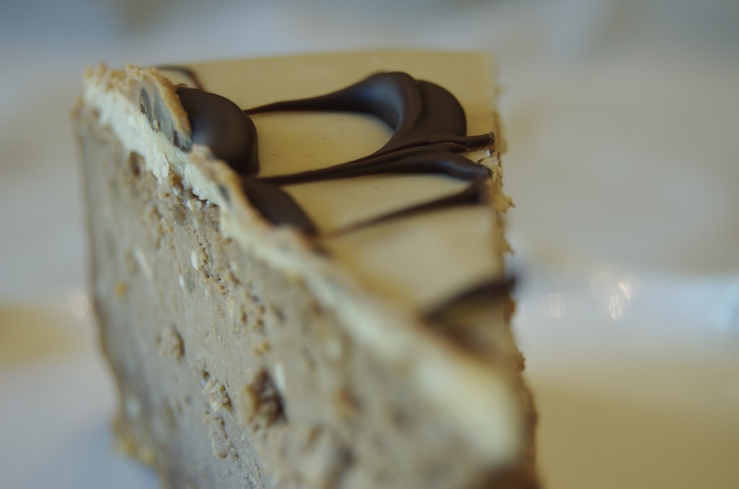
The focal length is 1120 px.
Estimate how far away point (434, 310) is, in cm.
12.3
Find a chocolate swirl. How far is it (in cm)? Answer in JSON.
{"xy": [402, 152], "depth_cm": 15.9}
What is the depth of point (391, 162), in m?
0.156
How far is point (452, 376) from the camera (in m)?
0.119
